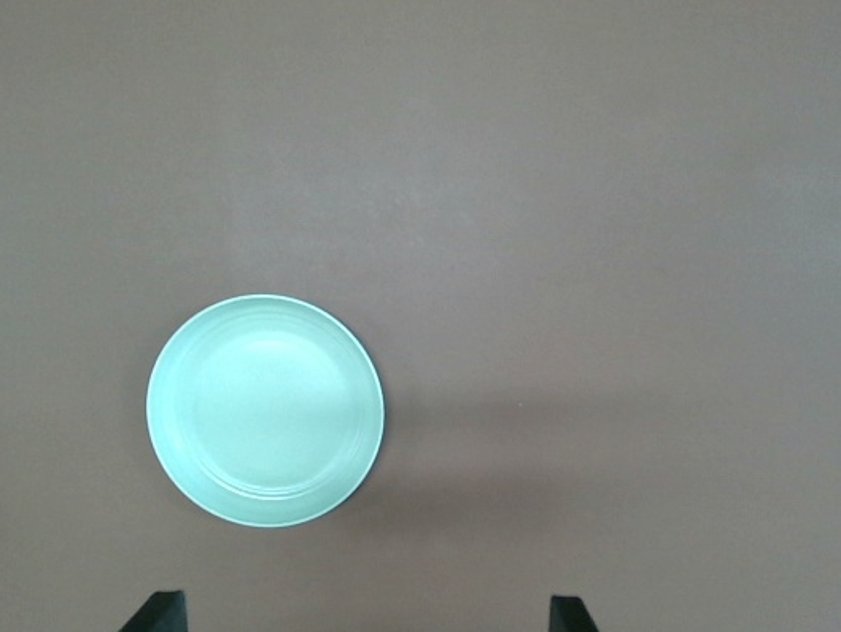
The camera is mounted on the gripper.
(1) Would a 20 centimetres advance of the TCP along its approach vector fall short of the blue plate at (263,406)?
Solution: Yes.
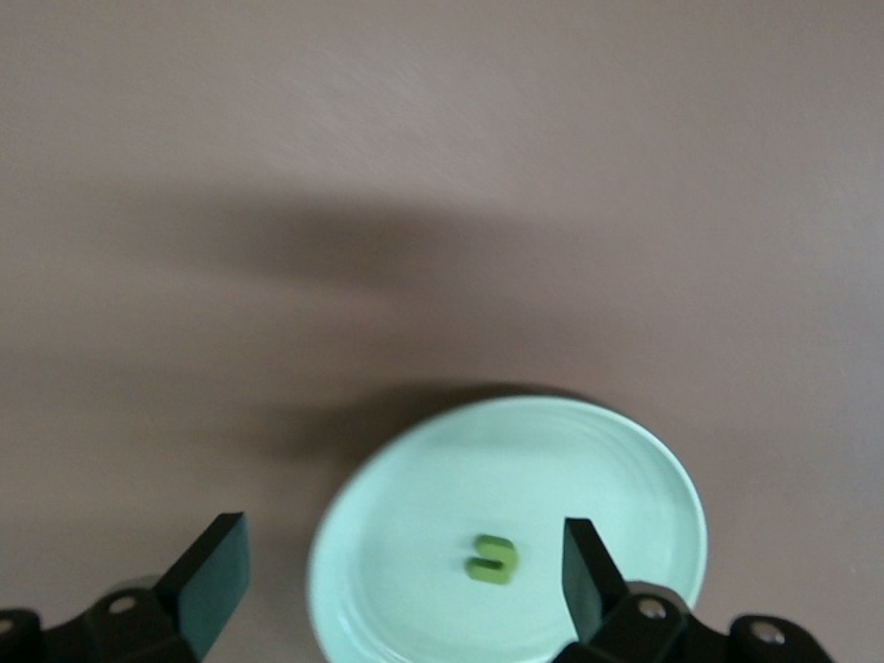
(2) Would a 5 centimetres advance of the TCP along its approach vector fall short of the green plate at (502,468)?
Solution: Yes.
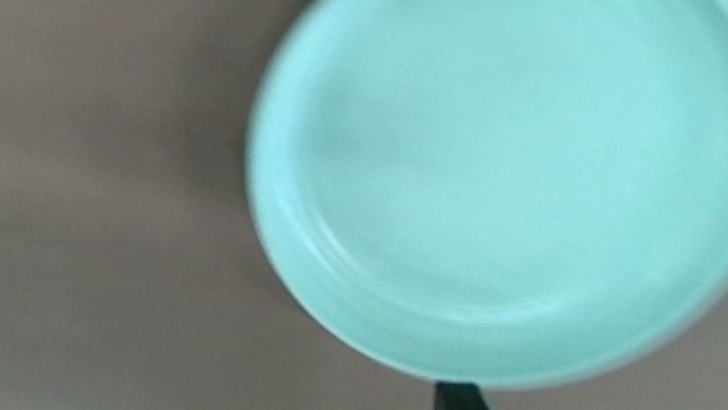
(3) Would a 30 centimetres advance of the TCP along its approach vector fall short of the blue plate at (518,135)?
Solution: No.
